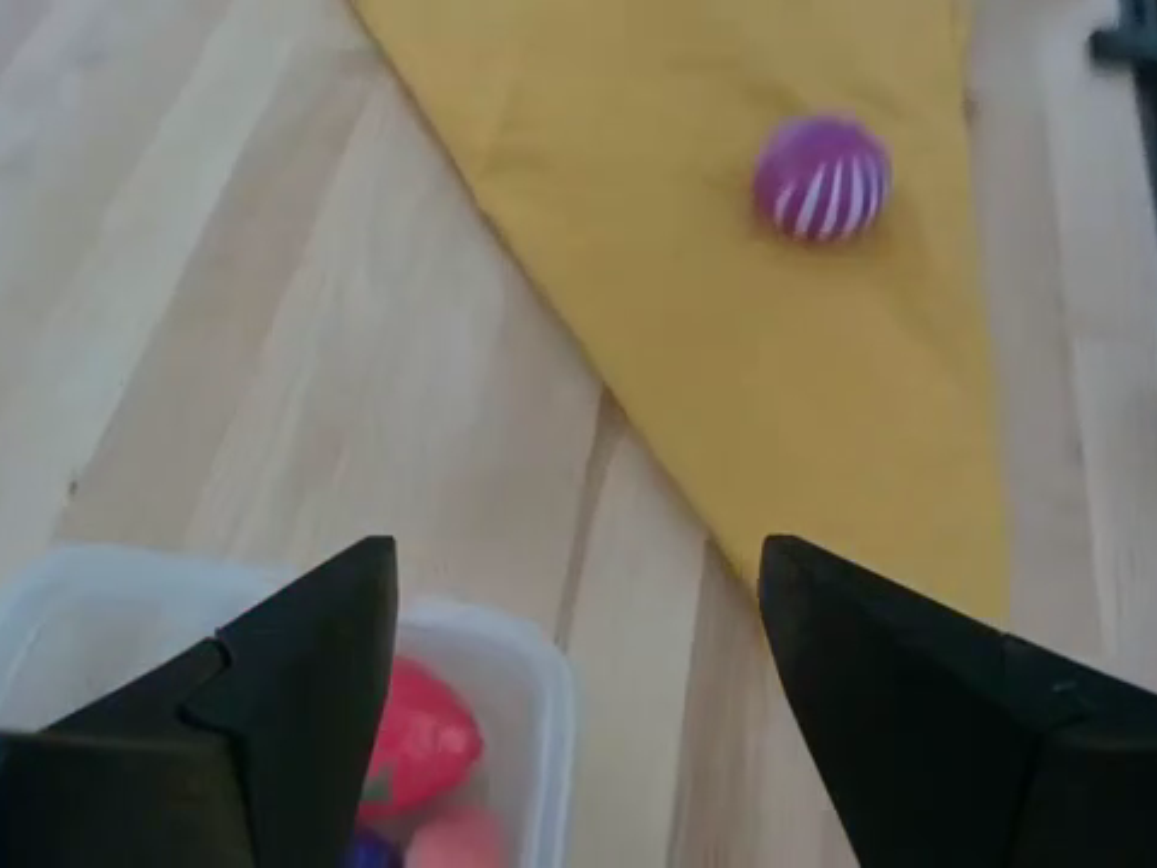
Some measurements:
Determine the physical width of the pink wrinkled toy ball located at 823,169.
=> 5.3 centimeters
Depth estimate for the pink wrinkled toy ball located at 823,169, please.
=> 31.2 centimeters
